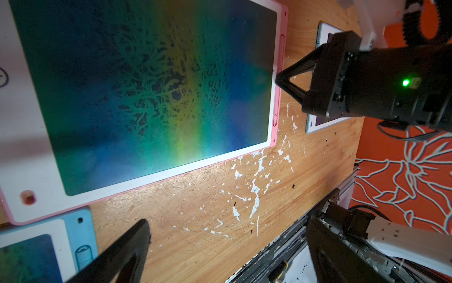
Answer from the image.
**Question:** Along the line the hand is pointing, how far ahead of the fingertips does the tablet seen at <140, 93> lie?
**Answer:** 8 centimetres.

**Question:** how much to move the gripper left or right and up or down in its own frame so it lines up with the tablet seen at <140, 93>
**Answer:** Left: 8 centimetres, up: 6 centimetres.

